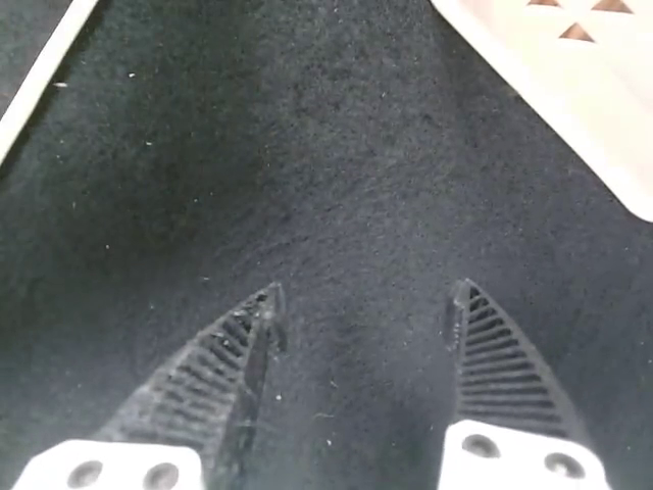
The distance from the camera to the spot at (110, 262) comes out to 15.2 cm.
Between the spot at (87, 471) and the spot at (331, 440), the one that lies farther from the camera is the spot at (331, 440).
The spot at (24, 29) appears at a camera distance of 15.8 cm.
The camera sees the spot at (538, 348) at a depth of 16.9 cm.
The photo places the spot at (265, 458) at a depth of 15.1 cm.
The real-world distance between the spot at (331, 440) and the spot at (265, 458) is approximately 2.2 cm.
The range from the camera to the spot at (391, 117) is 17.3 cm.
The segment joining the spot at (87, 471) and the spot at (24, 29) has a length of 15.1 cm.
